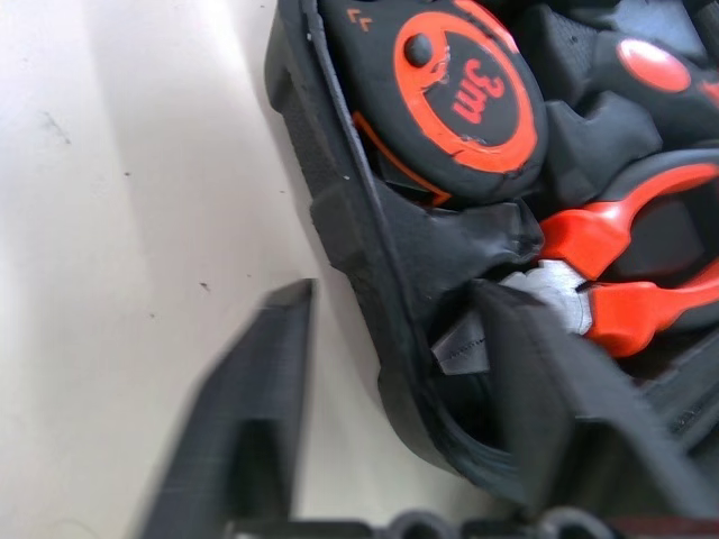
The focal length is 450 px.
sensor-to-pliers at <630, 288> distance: 12 cm
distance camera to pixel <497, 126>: 11 cm
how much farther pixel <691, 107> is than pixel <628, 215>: 2 cm
